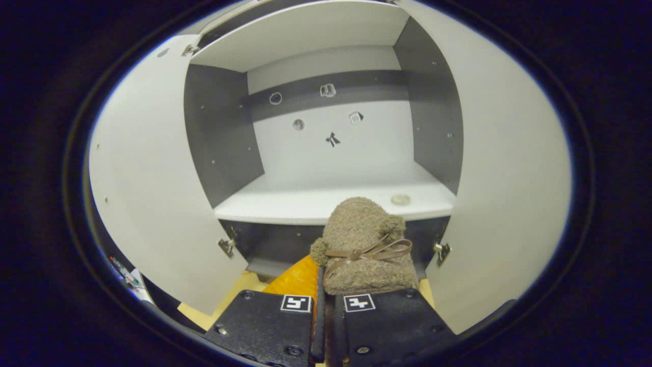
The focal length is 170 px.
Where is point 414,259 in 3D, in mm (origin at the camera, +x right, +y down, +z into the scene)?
(210, 195, 310)

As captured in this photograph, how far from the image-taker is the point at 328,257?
0.347 feet

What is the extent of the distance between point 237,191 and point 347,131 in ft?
1.20

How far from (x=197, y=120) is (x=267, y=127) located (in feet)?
0.82

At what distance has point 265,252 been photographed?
0.41 meters

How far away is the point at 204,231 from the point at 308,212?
8.99 inches

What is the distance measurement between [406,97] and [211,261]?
686 millimetres

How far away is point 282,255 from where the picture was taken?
1.303ft

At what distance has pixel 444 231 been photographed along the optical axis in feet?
0.71

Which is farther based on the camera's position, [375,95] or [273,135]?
[273,135]

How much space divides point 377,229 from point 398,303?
0.07 m

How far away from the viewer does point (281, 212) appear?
0.890ft

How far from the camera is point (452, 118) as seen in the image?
190 mm

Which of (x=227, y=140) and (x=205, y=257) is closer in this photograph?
(x=205, y=257)

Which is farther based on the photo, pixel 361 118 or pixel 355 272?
pixel 361 118

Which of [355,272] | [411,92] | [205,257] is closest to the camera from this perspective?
[355,272]

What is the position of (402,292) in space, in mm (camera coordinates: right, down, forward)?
(40, 62, 61)

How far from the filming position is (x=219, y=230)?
0.29 metres

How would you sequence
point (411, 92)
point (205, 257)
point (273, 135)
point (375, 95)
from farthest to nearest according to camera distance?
point (273, 135)
point (375, 95)
point (411, 92)
point (205, 257)

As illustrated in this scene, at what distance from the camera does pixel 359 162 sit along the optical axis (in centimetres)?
48.3

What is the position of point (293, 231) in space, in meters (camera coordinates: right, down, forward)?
(-0.105, 0.161, 0.497)

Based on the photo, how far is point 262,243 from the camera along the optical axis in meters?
0.45

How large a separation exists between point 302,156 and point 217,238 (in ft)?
1.19
